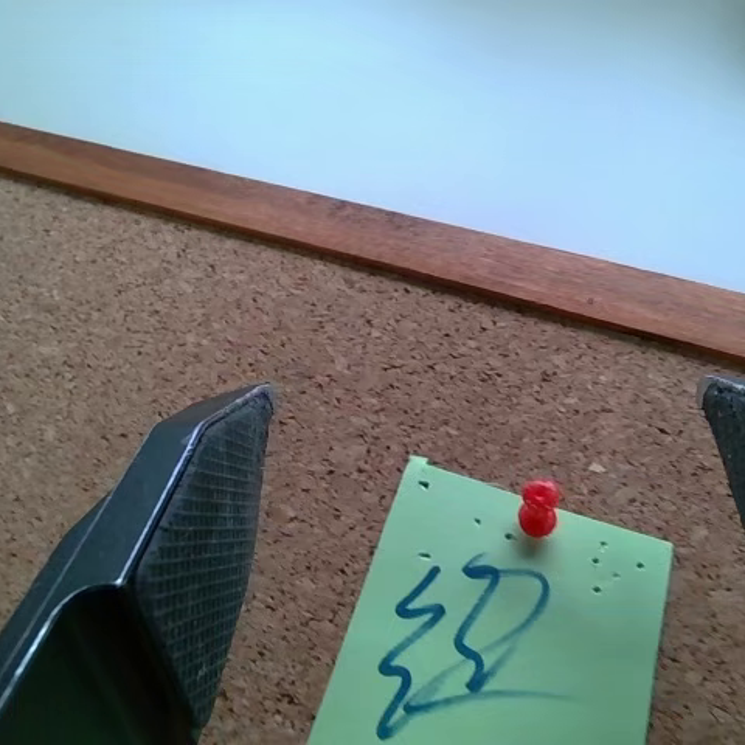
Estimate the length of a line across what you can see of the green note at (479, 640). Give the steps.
Real size ~ 5.3 cm
Edges: (358, 599), (651, 698)
Size in pixels = sqrt((651 - 358)**2 + (698 - 599)**2) = 309 px
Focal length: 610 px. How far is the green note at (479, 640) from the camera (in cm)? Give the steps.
Distance = focal length * real size / size in pixels = 610 * 5.3 / 309 = 10.5 cm
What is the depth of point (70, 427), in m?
0.136
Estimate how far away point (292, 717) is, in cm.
10.4
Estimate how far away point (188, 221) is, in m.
0.168
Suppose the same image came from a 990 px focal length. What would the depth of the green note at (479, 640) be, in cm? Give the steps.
Distance = focal length * real size / size in pixels = 990 * 5.3 / 309 = 17.0 cm
